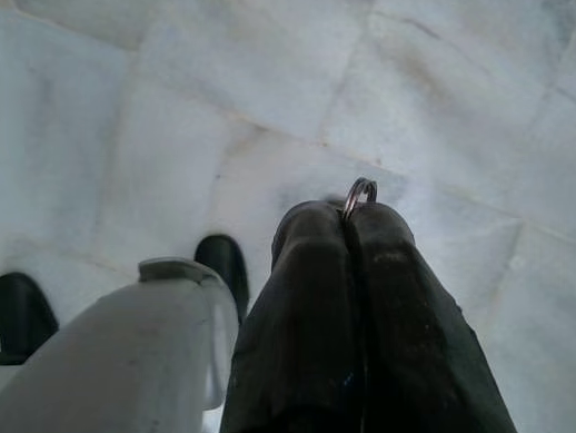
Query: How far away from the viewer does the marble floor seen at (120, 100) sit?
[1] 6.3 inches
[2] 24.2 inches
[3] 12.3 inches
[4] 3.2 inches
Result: [2] 24.2 inches
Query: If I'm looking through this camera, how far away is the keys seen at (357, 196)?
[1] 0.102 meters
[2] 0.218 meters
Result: [1] 0.102 meters
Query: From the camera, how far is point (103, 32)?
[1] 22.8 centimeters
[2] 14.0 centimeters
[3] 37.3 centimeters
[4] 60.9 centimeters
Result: [4] 60.9 centimeters
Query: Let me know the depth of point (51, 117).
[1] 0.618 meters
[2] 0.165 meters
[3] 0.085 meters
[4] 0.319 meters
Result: [1] 0.618 meters
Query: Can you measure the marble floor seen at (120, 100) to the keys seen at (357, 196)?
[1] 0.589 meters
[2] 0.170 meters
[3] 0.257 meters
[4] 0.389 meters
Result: [1] 0.589 meters
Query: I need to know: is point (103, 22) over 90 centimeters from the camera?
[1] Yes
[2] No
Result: [2] No
